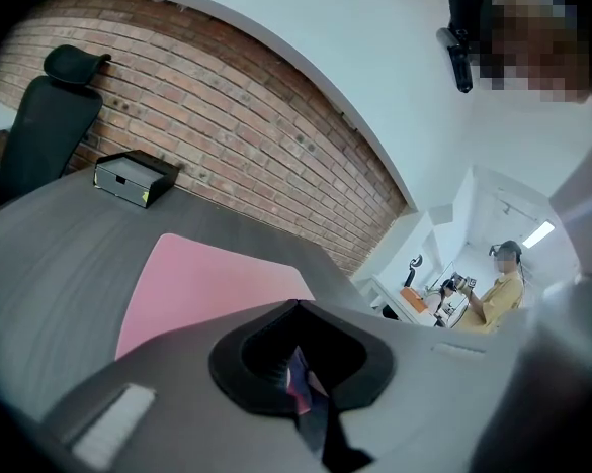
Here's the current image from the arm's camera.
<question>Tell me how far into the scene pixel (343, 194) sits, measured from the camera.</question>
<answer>approx. 88 centimeters</answer>
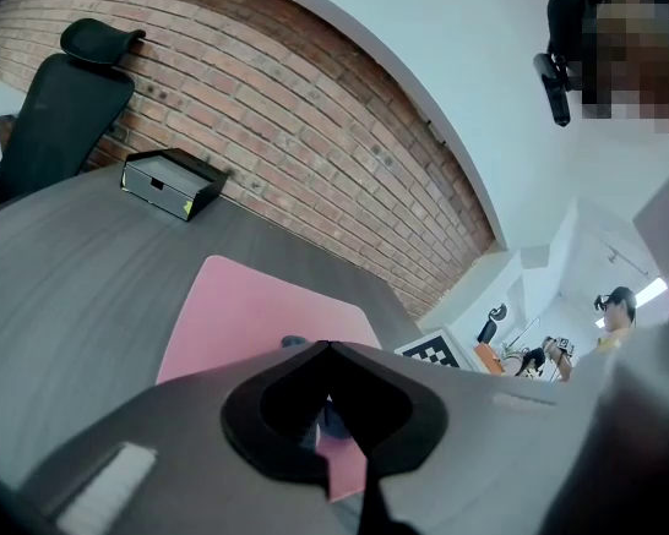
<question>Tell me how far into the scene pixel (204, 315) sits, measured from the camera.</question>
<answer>approx. 23 centimeters</answer>
